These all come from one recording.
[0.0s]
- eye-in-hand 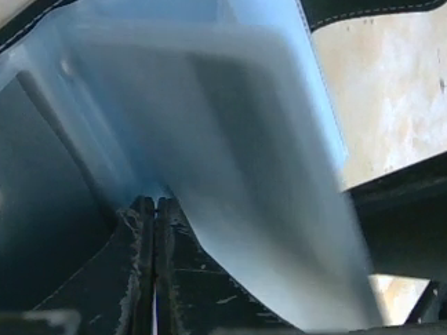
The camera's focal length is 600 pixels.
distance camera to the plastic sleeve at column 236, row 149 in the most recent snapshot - 4.4 in
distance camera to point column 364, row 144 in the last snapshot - 9.6 in
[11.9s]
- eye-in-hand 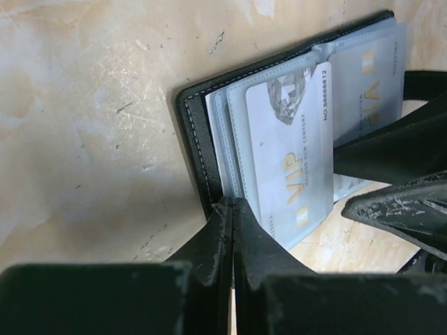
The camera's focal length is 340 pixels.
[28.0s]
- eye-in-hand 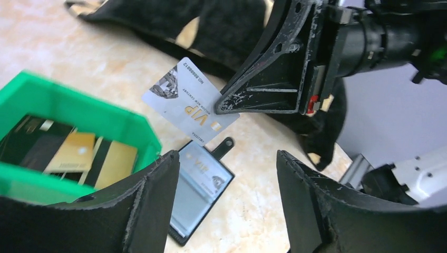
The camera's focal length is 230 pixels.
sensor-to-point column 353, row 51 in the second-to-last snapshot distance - 6.8 in
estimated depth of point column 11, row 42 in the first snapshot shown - 4.6 in
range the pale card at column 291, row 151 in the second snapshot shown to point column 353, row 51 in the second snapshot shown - 2.6 in
